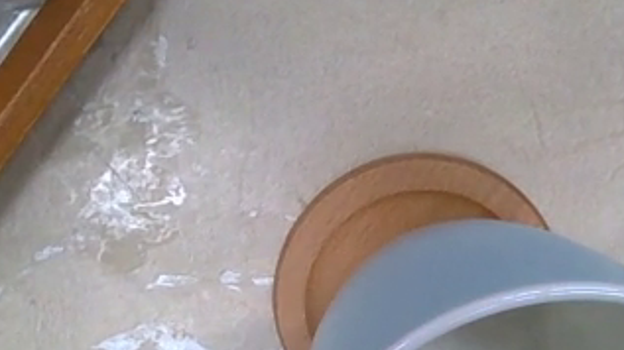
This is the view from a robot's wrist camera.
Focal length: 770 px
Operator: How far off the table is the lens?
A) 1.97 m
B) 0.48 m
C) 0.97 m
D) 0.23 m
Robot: D
